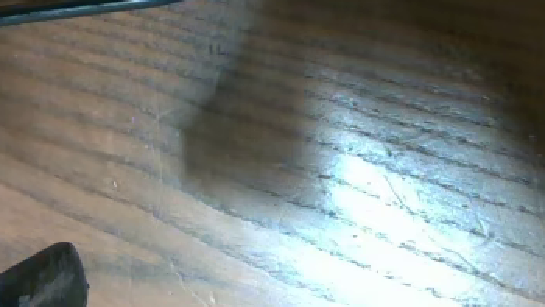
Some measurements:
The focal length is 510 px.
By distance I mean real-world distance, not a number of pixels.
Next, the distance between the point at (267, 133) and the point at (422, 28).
As the crow flies, the point at (267, 133) to the point at (422, 28) is 3.9 cm.
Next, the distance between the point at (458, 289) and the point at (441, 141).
As the crow flies, the point at (458, 289) to the point at (441, 141) is 3.4 cm.
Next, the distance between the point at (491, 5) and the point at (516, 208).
As the crow flies, the point at (491, 5) to the point at (516, 208) is 3.9 cm.
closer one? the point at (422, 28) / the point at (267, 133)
The nearer to the camera, of the point at (422, 28) and the point at (267, 133), is the point at (422, 28).
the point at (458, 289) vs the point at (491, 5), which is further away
Between the point at (458, 289) and the point at (491, 5), the greater distance from the camera belongs to the point at (458, 289).
